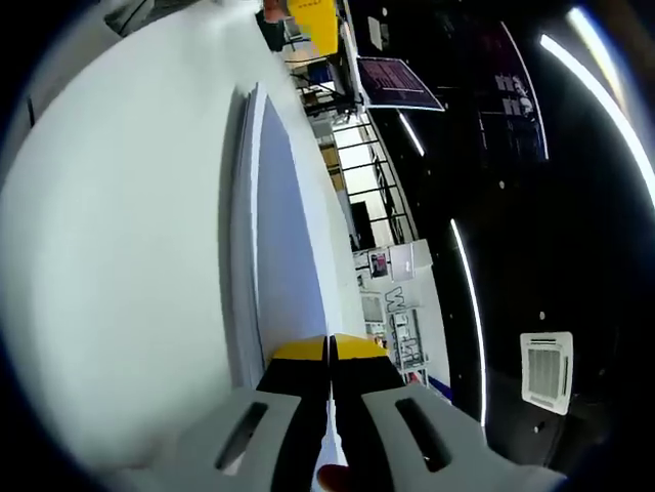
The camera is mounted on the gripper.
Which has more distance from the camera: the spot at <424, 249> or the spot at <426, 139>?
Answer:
the spot at <424, 249>
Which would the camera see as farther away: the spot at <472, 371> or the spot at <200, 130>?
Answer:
the spot at <472, 371>
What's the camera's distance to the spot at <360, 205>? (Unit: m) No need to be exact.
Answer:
5.8 metres
